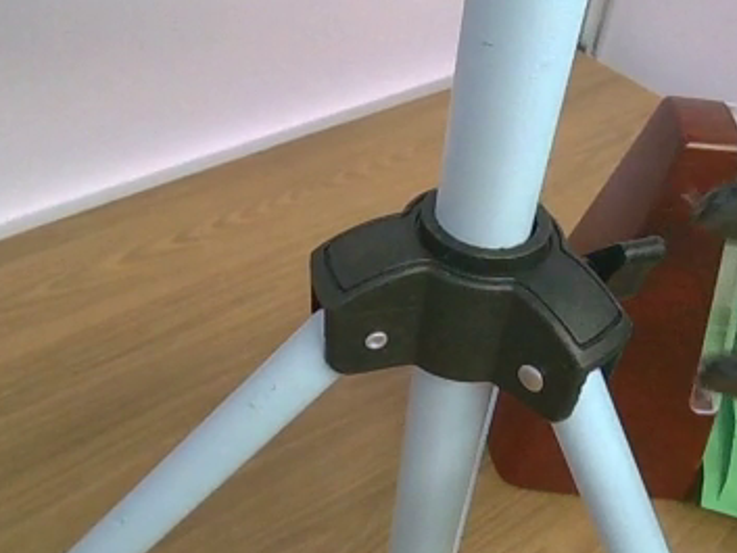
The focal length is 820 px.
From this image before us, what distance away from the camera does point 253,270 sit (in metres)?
0.532

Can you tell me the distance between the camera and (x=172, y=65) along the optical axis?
0.583 meters

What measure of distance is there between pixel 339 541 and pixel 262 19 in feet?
1.261

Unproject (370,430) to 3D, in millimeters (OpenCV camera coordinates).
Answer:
(2, 84, 438)

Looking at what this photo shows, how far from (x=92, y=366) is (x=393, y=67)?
0.380 m

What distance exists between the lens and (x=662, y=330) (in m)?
0.355

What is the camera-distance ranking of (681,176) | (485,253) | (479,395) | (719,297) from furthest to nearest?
1. (719,297)
2. (681,176)
3. (479,395)
4. (485,253)

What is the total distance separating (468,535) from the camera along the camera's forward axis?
39.1cm

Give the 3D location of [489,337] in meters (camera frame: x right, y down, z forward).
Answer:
(0.023, 0.012, 0.157)

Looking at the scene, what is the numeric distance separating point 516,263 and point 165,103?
0.491 meters

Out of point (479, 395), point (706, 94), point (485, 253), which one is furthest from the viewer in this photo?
point (706, 94)

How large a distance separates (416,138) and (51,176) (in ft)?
0.885

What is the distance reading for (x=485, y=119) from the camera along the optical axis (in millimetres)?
135

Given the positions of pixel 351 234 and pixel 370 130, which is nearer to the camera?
pixel 351 234

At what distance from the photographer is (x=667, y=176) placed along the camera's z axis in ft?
1.045

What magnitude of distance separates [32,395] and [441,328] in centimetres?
34.9

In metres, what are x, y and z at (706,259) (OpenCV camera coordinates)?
(0.141, -0.007, 0.333)

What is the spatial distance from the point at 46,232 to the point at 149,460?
0.200 meters

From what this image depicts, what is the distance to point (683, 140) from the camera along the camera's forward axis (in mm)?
313

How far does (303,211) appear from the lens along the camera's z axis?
58.2 cm

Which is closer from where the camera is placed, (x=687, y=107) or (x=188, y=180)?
(x=687, y=107)

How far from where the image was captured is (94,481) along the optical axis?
15.94 inches

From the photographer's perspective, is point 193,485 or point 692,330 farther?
point 692,330
